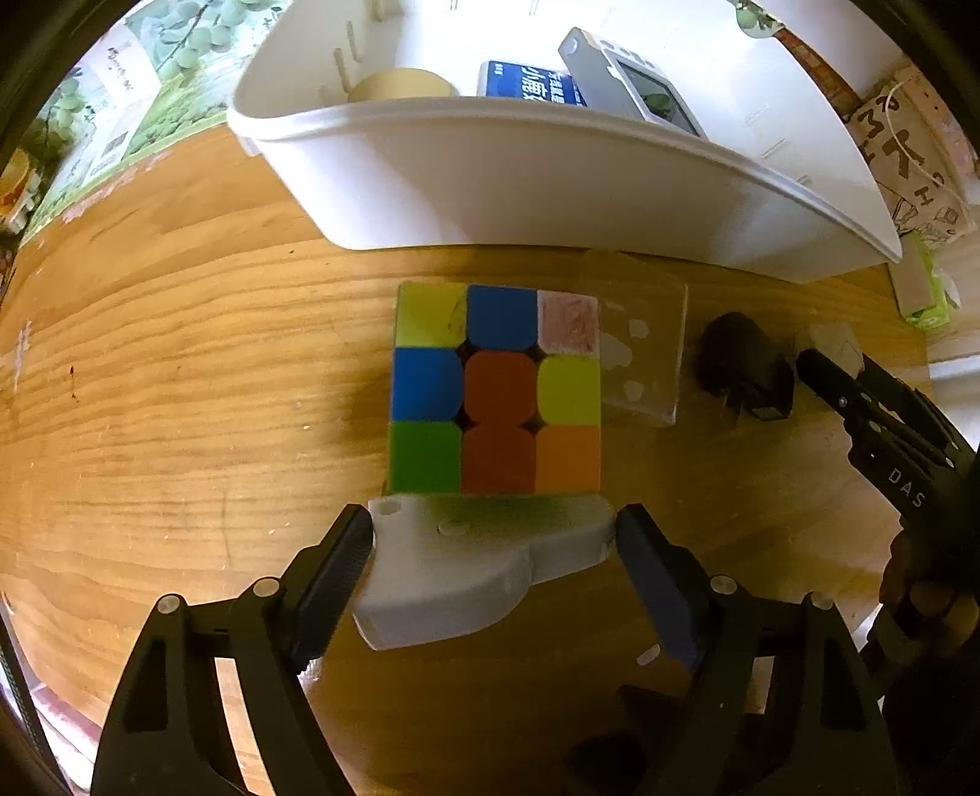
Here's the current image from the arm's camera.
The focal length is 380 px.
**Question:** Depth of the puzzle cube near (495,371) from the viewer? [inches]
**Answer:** 3.6 inches

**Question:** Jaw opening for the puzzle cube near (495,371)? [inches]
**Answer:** 2.1 inches

